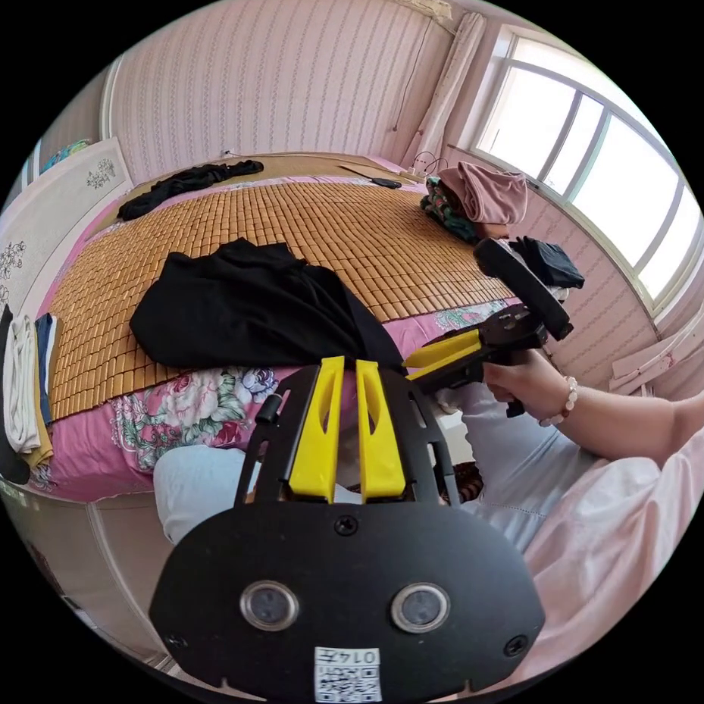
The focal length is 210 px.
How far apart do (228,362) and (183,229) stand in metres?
0.604

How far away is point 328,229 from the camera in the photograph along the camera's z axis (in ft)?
1.957

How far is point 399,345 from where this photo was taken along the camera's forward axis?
1.297ft

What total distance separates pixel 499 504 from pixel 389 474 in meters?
0.279

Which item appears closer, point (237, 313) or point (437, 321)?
point (237, 313)

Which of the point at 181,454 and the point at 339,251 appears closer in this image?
the point at 181,454

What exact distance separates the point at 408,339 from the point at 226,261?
0.419m

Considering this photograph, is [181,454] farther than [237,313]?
No

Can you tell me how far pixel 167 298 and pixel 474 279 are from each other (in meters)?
0.807

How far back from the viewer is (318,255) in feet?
1.663

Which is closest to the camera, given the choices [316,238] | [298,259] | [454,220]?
[298,259]

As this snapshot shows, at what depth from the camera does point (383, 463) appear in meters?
0.066

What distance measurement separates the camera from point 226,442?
0.894 feet

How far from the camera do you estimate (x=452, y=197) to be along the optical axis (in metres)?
0.673

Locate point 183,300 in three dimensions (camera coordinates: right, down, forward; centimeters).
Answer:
(-31.5, -9.8, 31.9)

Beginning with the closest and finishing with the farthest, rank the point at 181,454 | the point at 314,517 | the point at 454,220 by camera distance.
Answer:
the point at 314,517, the point at 181,454, the point at 454,220

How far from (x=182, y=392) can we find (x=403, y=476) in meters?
0.354

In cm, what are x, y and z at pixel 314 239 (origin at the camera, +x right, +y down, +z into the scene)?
(-10.8, -31.8, 55.3)

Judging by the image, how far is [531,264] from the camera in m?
0.621

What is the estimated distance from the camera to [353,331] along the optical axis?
0.363 metres

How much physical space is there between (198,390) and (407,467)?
335 mm

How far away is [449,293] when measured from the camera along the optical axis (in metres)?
0.517

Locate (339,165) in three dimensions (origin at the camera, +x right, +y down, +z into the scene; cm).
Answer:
(-9.5, -130.9, 116.3)
